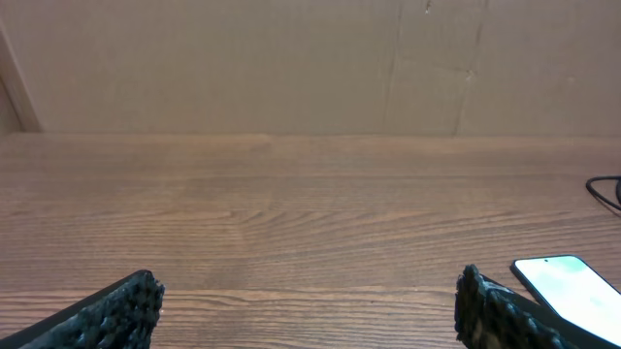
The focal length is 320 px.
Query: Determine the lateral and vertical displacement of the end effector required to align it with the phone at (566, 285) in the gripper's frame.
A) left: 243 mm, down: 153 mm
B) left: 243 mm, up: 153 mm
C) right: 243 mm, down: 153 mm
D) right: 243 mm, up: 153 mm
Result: C) right: 243 mm, down: 153 mm
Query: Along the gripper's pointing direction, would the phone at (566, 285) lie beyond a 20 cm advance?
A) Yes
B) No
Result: B) No
